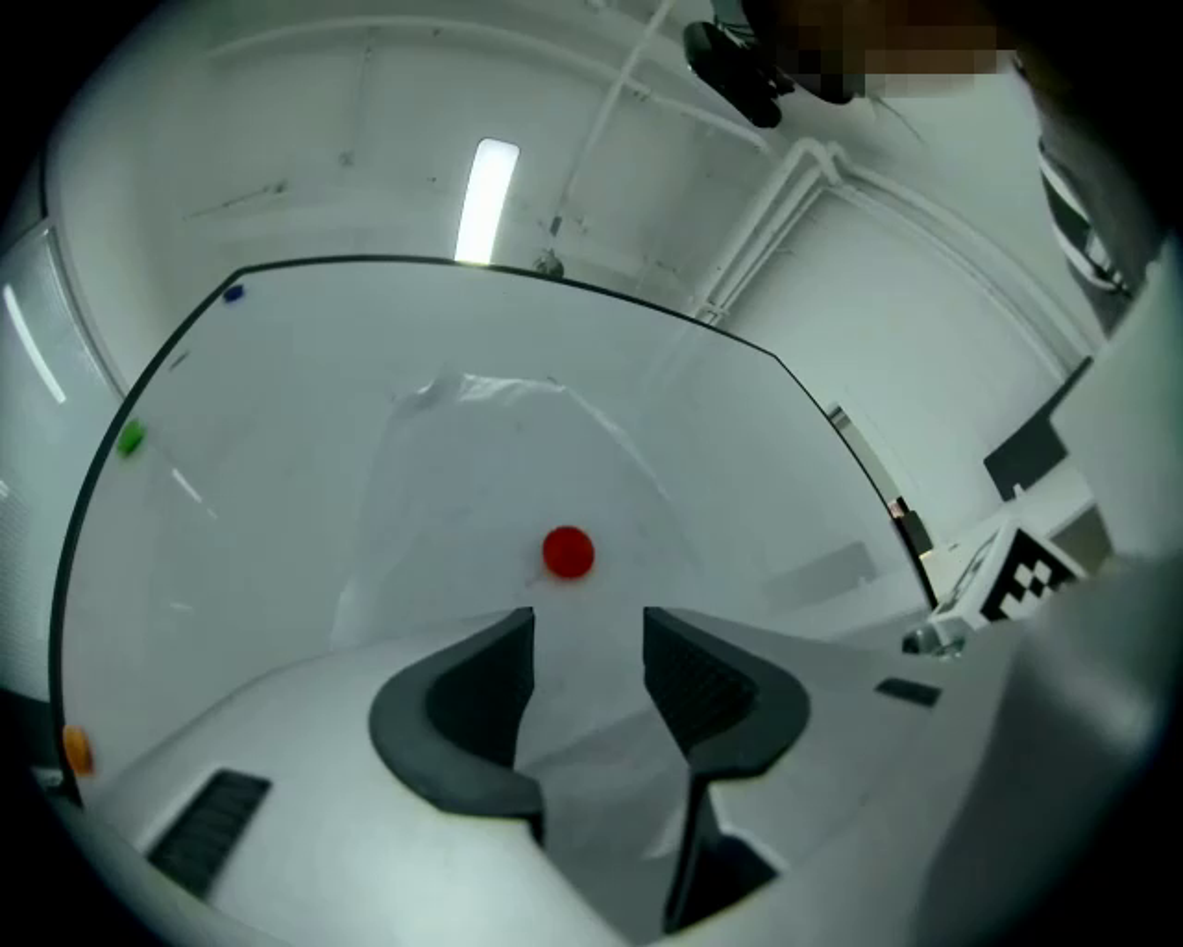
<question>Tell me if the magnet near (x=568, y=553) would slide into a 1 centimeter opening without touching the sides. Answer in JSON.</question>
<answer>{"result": false}</answer>
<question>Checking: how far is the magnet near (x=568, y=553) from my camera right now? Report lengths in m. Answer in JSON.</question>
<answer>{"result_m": 0.148}</answer>
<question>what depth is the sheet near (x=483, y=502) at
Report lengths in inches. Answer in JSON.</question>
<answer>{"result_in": 5.9}</answer>
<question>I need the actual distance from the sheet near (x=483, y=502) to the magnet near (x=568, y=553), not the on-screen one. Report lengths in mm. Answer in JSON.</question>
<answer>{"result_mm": 56}</answer>
